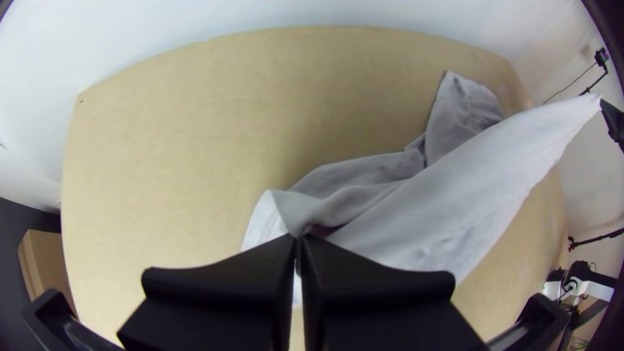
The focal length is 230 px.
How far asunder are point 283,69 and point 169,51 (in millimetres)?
201

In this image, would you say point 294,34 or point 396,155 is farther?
point 294,34

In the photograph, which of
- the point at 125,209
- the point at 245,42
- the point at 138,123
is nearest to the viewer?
the point at 125,209

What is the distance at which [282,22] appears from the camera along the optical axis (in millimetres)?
323

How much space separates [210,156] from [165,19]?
0.788 feet

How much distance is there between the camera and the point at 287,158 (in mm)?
253

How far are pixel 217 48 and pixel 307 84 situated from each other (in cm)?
15.7

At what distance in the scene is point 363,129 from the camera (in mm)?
274

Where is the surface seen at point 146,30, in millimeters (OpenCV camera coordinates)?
(-237, -232, 233)

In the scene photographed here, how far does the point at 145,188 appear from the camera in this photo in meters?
0.227

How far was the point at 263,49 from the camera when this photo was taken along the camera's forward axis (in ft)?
0.970

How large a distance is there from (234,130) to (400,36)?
37.1cm

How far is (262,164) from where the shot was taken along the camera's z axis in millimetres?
249

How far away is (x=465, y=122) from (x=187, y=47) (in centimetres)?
46.3

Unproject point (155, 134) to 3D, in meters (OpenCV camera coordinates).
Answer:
(-0.184, -0.056, 0.245)

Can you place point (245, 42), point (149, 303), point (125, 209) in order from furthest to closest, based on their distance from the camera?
point (245, 42), point (125, 209), point (149, 303)

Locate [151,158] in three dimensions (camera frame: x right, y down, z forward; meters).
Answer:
(-0.182, -0.024, 0.237)

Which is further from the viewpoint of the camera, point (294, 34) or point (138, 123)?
point (294, 34)

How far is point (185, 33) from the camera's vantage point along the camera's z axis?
278 mm

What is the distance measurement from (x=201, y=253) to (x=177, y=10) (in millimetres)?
340

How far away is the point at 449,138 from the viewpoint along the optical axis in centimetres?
26.6

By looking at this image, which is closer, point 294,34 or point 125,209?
point 125,209

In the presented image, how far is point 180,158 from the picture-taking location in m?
0.241
